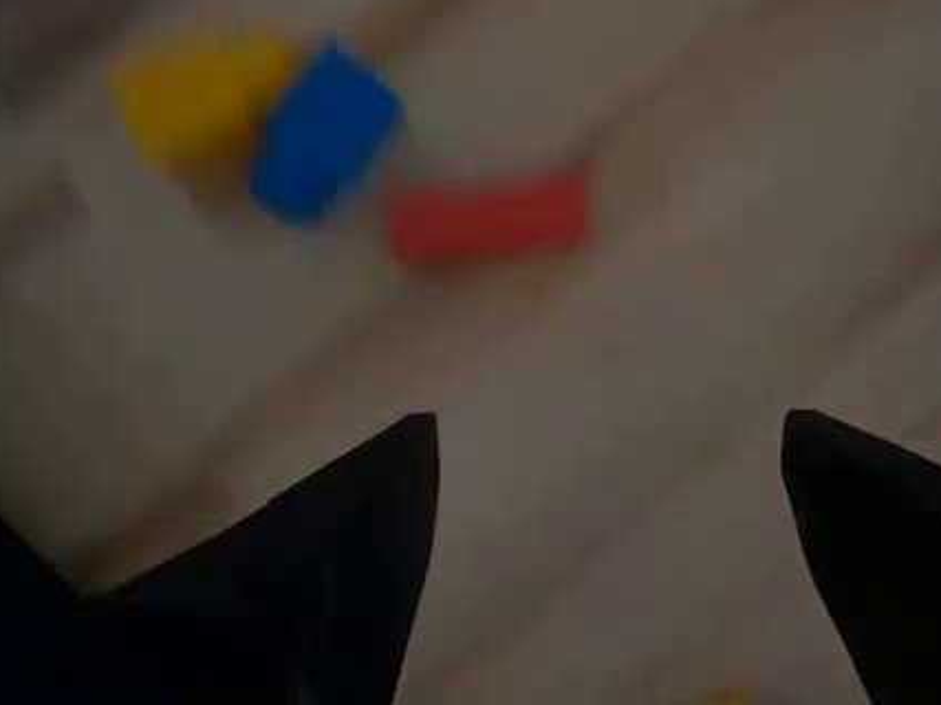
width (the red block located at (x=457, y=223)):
2.7 centimeters.
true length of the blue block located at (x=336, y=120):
6.0 centimeters.
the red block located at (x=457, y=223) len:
7.6 centimeters.
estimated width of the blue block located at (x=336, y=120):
3.6 centimeters.
